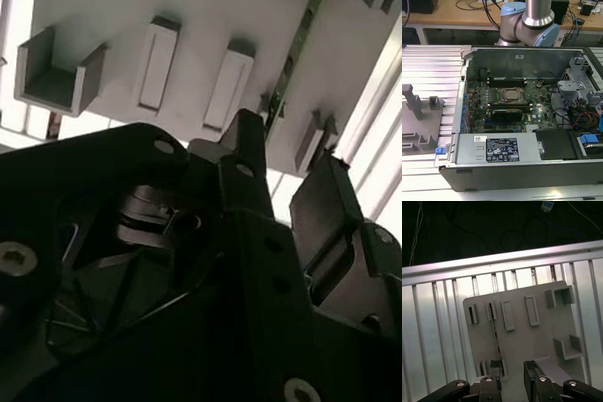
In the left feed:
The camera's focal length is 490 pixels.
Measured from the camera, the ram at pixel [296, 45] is 29.2 centimetres away.
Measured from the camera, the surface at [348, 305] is 10.8 centimetres away.
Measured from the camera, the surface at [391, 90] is 30.8 centimetres away.
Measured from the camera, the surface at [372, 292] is 9.9 centimetres away.
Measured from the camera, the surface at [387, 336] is 8.7 centimetres away.
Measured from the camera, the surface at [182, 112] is 32.6 centimetres away.
